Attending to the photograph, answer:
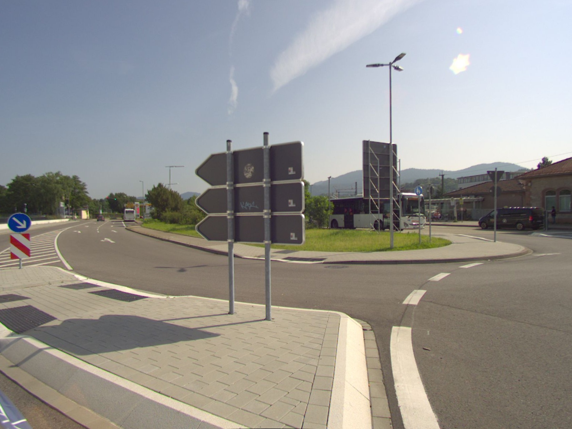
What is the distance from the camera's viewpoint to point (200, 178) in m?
5.74

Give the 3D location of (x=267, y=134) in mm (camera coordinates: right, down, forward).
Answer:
(-256, -1053, 4834)

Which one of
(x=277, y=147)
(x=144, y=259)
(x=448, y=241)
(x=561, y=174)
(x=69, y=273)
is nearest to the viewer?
(x=277, y=147)

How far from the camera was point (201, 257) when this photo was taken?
17111 mm

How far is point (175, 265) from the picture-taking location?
542 inches

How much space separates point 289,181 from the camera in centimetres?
477

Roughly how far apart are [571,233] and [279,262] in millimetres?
22401

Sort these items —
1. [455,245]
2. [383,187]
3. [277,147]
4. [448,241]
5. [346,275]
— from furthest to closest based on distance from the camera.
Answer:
1. [383,187]
2. [448,241]
3. [455,245]
4. [346,275]
5. [277,147]

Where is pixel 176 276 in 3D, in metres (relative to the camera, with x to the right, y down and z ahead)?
(-3.37, 1.83, 10.77)

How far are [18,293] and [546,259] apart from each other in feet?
53.9

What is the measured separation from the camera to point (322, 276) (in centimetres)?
1044

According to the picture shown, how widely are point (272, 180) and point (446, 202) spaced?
50.5m

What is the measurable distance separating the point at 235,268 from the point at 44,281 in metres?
5.78

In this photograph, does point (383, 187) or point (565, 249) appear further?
point (383, 187)

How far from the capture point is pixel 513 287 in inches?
323

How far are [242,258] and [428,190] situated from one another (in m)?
9.16

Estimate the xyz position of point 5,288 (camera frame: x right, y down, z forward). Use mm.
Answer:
(-6302, 1620, 7782)

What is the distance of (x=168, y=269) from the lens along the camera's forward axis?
12365 mm

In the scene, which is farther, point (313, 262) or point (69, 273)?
point (313, 262)

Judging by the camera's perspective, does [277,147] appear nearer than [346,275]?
Yes

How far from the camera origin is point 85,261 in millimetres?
15176

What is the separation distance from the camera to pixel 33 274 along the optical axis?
10.2 m

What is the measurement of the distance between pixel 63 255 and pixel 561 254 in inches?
892
